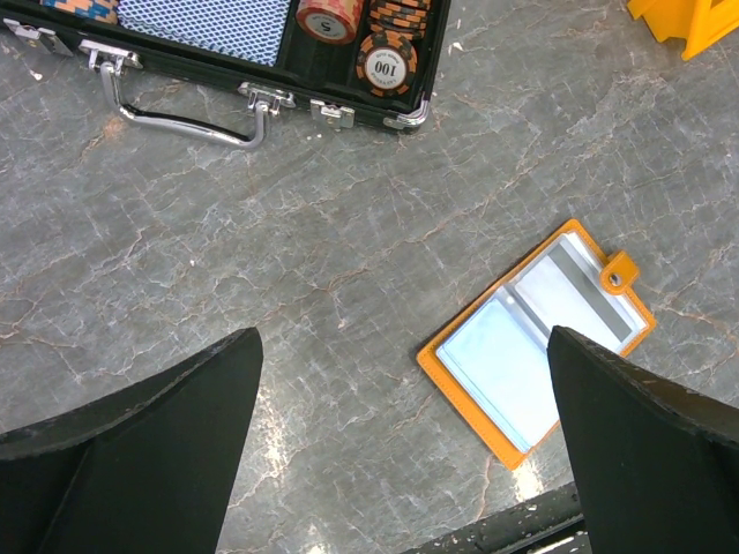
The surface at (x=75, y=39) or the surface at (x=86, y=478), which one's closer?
surface at (x=86, y=478)
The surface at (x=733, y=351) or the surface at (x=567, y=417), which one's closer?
surface at (x=567, y=417)
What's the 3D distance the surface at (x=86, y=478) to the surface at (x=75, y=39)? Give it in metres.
0.32
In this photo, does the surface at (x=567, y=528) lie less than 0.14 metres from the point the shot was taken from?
no
